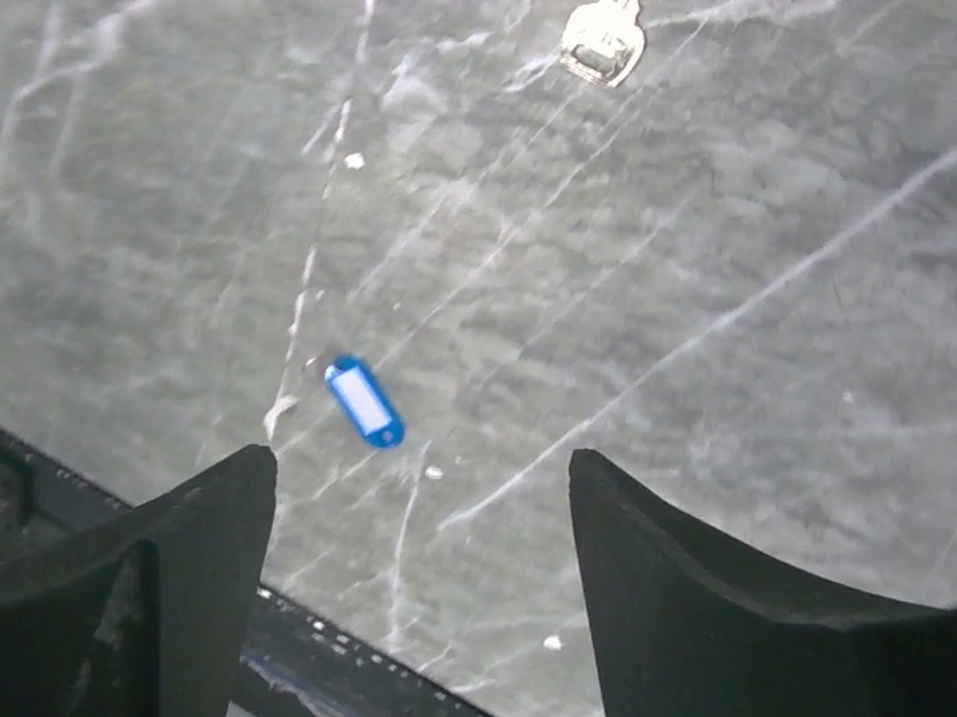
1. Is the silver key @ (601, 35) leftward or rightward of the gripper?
right
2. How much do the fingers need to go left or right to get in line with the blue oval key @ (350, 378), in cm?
left by 3.7 cm
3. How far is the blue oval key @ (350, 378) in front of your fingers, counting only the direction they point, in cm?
11.7 cm
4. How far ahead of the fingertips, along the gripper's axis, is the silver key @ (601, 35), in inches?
5.7 in
